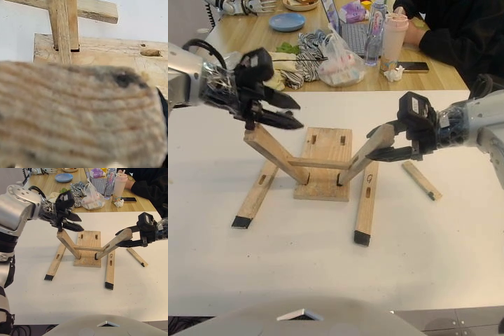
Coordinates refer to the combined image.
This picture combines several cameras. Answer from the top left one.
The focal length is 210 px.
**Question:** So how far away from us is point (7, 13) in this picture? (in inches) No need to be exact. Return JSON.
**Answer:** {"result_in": 13}

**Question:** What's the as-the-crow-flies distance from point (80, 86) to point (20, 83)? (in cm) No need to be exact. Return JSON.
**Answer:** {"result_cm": 2}

